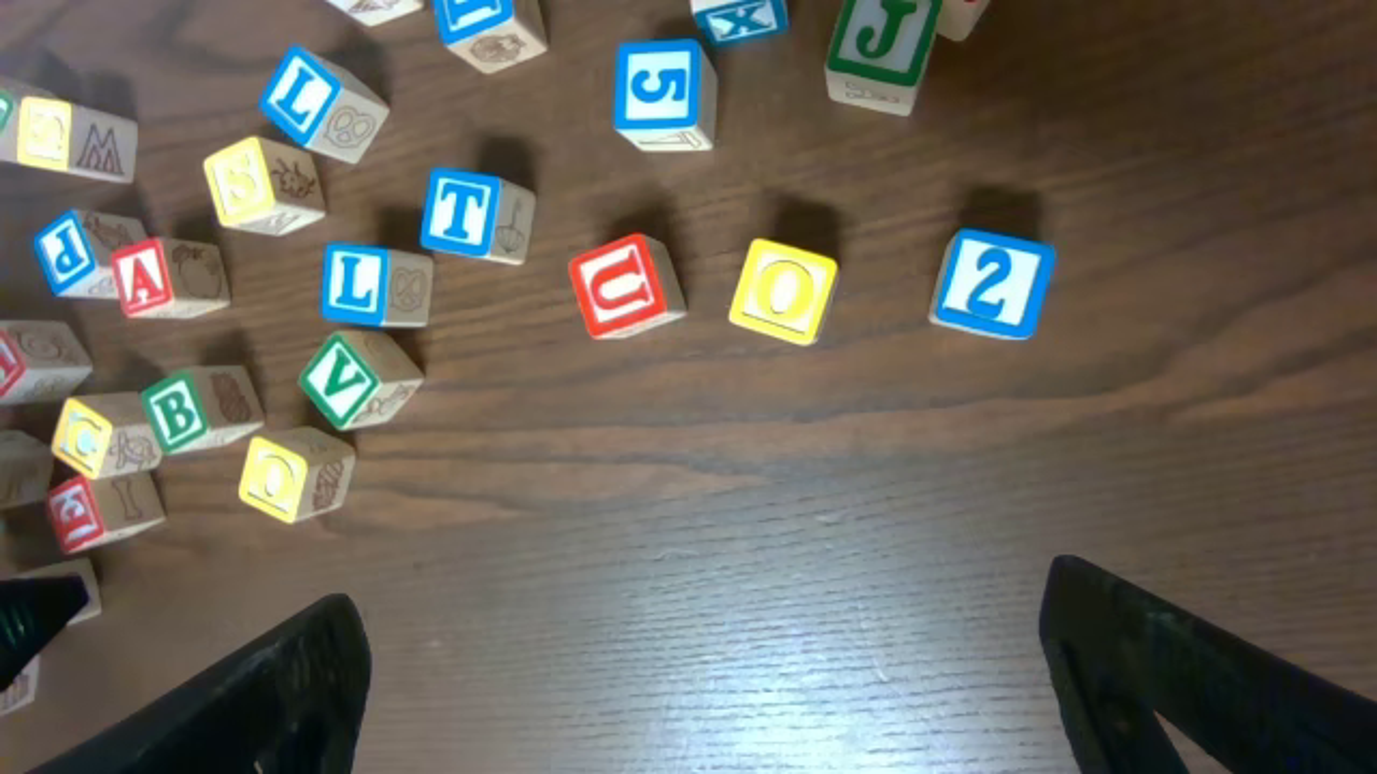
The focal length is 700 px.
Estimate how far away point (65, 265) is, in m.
0.313
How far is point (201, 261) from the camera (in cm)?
31.5
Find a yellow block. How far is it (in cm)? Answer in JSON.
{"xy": [786, 282], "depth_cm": 23.3}
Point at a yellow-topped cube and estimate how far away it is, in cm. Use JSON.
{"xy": [261, 173], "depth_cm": 28.2}
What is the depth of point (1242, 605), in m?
0.231
